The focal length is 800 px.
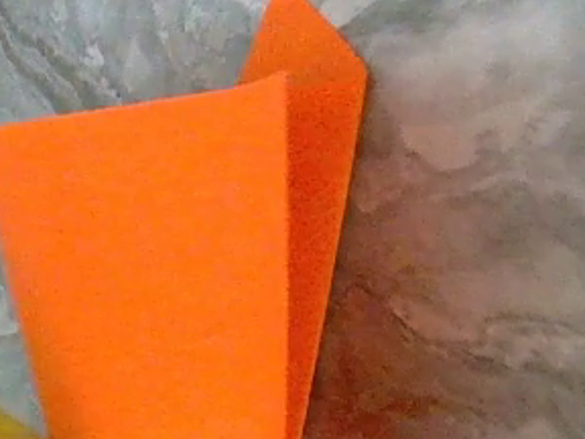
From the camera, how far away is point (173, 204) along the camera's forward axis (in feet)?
0.372

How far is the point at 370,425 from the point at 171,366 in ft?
0.114

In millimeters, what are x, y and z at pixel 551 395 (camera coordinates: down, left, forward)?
(18, -27, 83)

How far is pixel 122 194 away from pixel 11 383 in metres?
0.117

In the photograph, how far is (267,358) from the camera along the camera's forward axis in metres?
0.111

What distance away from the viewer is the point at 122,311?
125 millimetres

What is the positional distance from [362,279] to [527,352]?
24 millimetres

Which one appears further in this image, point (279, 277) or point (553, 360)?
point (279, 277)

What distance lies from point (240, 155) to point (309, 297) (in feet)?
0.068

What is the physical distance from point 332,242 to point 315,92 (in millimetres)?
19

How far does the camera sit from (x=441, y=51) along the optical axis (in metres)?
0.087

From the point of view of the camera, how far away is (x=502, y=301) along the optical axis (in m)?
0.086

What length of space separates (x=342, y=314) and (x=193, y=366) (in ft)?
0.092

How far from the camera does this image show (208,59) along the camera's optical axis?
11.9 cm

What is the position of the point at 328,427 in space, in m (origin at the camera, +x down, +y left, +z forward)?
(0.030, -0.005, 0.111)

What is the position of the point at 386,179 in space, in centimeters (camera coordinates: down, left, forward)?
(-0.5, -1.1, 9.6)

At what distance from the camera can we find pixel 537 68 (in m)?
0.079

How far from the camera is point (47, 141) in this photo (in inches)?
5.01

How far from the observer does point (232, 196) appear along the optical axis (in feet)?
0.352
